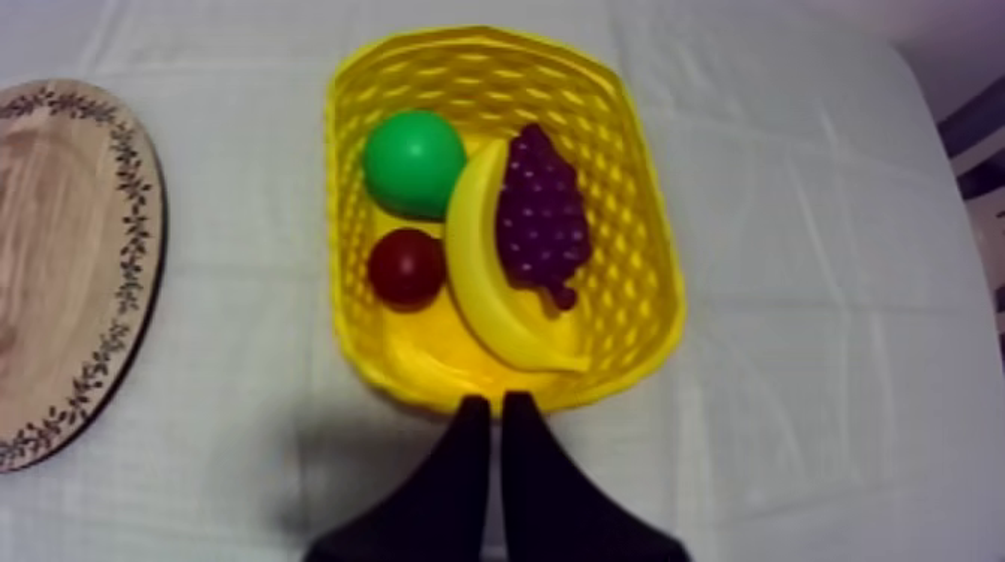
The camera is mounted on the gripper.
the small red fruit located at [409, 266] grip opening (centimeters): 4.5
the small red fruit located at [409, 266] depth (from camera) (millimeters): 323
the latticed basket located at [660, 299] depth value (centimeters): 31.2
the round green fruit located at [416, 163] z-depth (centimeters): 33.2
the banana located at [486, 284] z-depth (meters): 0.336
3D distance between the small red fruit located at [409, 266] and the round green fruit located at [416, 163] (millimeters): 61
